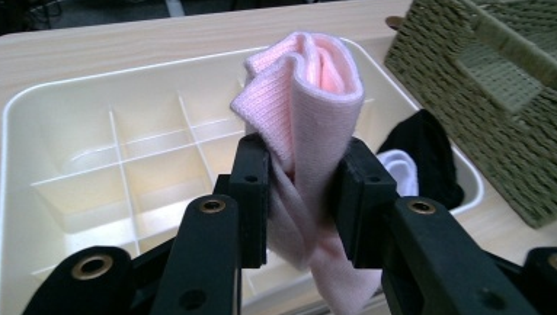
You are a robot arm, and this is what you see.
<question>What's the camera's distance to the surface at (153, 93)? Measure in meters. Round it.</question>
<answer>Approximately 0.27 m.</answer>
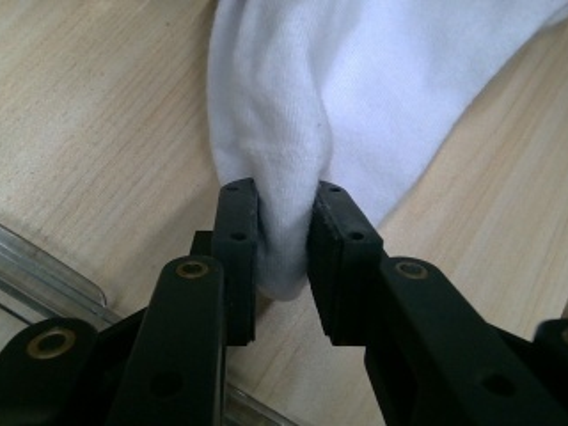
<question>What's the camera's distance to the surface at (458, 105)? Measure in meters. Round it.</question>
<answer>Approximately 0.12 m.</answer>
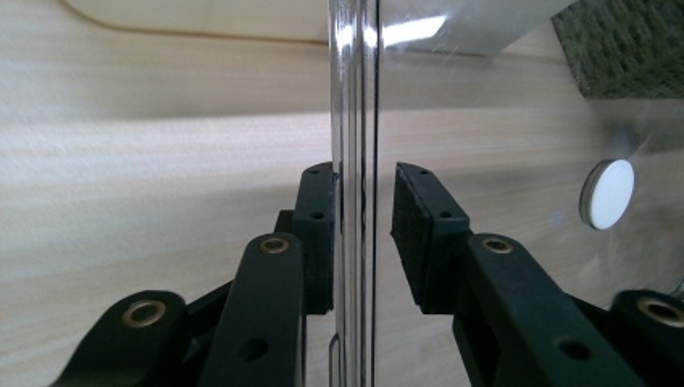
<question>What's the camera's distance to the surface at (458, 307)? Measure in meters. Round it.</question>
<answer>Approximately 0.08 m.</answer>
